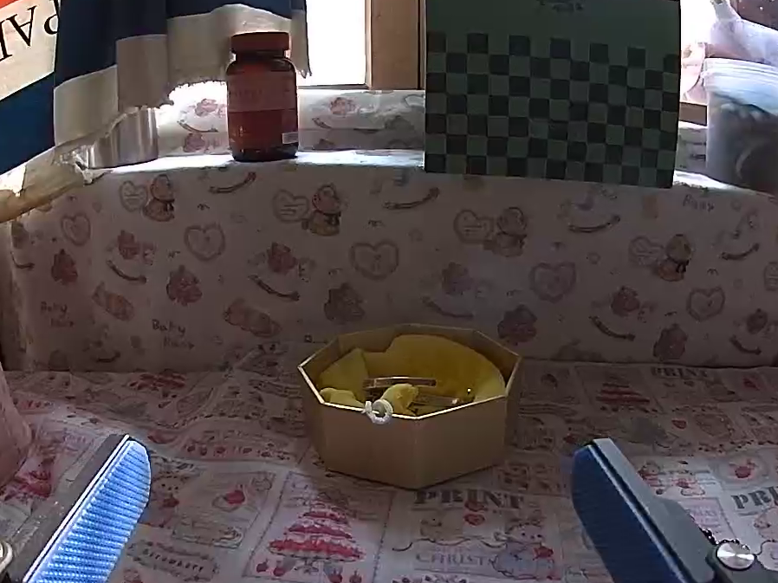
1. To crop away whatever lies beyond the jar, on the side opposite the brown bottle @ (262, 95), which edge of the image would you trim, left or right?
right
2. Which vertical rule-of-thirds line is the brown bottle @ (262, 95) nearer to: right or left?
left
